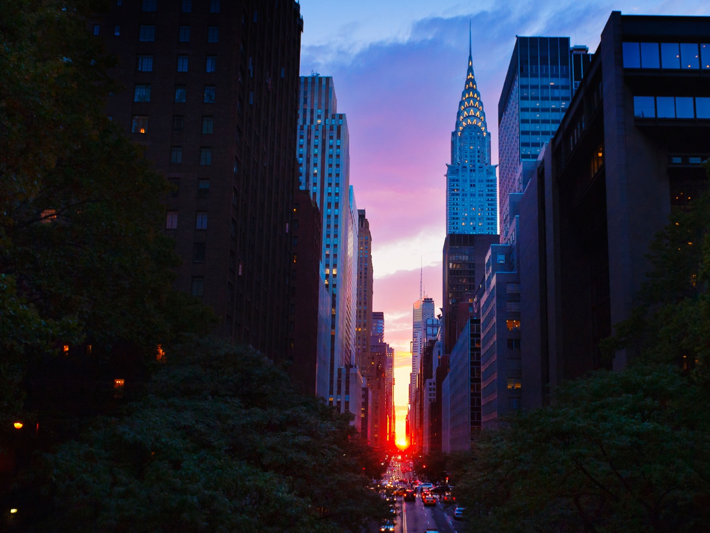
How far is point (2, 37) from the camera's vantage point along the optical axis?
17940 millimetres

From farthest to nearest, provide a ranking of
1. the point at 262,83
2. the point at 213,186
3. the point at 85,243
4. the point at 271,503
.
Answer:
the point at 262,83 → the point at 213,186 → the point at 85,243 → the point at 271,503

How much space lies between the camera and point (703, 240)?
3086cm

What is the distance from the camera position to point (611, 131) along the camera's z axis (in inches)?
2123

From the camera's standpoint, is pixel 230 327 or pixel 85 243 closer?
pixel 85 243

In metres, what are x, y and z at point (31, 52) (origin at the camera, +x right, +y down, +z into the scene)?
(-8.19, -5.44, 19.09)

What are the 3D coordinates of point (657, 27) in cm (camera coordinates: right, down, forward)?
(2347, -1850, 5458)

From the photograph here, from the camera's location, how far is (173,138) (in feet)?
221

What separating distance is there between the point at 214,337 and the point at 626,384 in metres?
23.5

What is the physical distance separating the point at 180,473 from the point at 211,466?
5.92 feet

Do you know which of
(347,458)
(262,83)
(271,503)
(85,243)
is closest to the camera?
(271,503)

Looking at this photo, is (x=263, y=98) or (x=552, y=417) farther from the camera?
(x=263, y=98)

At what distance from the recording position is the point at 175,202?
65671 mm

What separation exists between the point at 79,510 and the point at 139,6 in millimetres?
59798

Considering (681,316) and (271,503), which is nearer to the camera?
(271,503)

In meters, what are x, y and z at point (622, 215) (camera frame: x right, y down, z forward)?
(19.67, -3.74, 52.05)

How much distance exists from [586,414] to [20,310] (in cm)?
1979

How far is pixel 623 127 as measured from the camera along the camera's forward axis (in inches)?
2096

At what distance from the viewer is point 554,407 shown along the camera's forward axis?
1148 inches

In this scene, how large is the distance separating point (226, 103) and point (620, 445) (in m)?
53.7

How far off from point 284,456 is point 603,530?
1169 cm

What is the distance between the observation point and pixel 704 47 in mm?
54067

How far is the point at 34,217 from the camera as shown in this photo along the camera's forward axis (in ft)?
83.3
